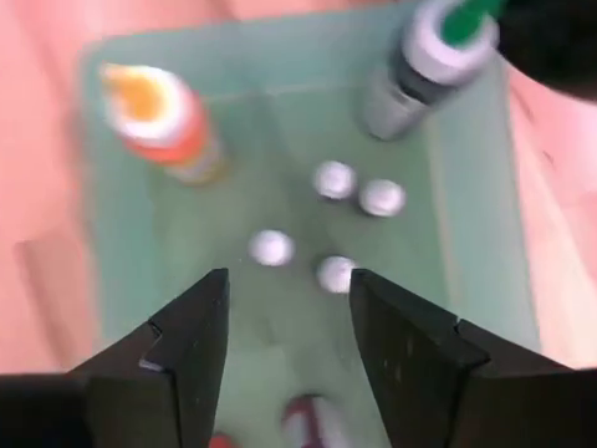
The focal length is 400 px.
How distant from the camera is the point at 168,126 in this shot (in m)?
0.14

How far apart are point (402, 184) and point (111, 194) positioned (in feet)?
0.56

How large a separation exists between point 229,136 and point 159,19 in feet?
0.28

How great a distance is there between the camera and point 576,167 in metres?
0.25

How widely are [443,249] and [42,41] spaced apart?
10.78 inches

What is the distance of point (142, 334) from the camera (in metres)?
0.07

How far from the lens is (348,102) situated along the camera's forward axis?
0.24 meters

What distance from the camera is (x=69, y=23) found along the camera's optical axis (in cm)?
23.9

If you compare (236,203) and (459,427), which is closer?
(459,427)

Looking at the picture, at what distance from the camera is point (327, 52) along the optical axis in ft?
0.80

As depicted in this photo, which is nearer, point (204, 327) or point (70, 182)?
point (204, 327)

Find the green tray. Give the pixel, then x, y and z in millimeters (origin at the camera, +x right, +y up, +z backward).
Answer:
(286, 187), at (-7, 21, -239)

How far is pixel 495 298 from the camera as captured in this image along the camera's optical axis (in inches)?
9.45

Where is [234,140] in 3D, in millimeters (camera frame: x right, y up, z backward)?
(-38, 50, -239)

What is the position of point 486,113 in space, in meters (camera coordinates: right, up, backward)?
(0.109, 0.064, -0.246)

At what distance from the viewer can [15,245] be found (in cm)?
23.0

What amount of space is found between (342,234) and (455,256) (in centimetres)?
6.5
